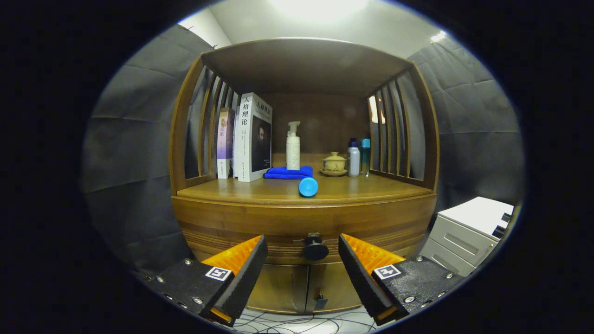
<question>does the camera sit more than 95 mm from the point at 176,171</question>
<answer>yes</answer>
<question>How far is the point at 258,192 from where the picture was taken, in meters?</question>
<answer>0.270 m</answer>
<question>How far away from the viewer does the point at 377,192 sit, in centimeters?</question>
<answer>26.6 cm</answer>
